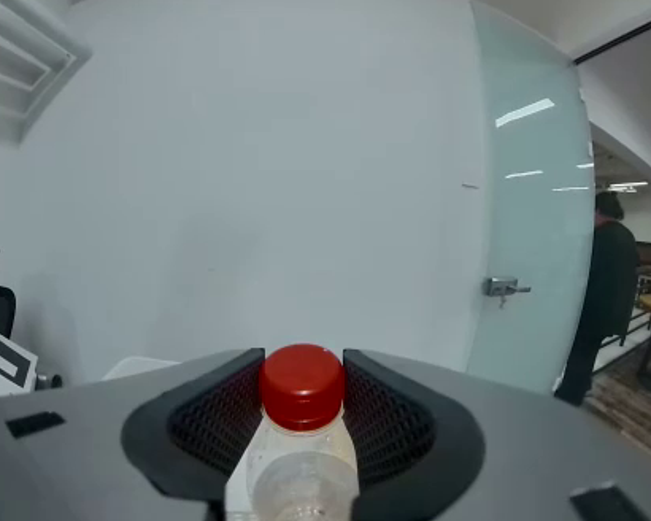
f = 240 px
Where along the depth axis is the spot at pixel column 486, row 305, counting from the camera?
A. 56.8 centimetres B. 89.6 centimetres C. 141.4 centimetres
B.
Where along the depth axis is the spot at pixel column 497, row 43, counting from the camera?
A. 73.8 centimetres B. 125.9 centimetres
A.
Where along the depth axis is the spot at pixel column 170, row 88, counting from the camera?
A. 20.0 centimetres B. 69.4 centimetres C. 37.3 centimetres D. 10.8 centimetres
B.
